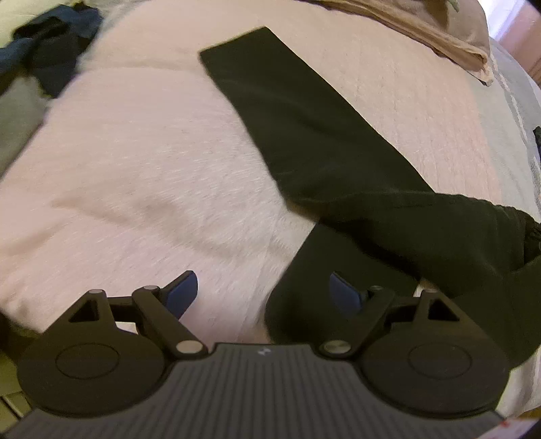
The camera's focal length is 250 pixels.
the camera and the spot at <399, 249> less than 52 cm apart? Yep.
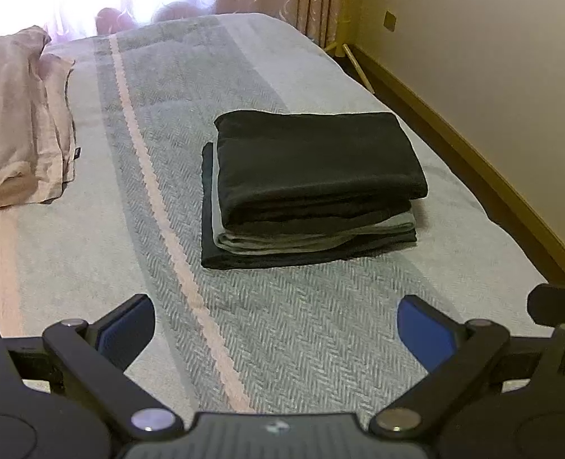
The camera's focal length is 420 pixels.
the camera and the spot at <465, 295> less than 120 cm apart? Yep.
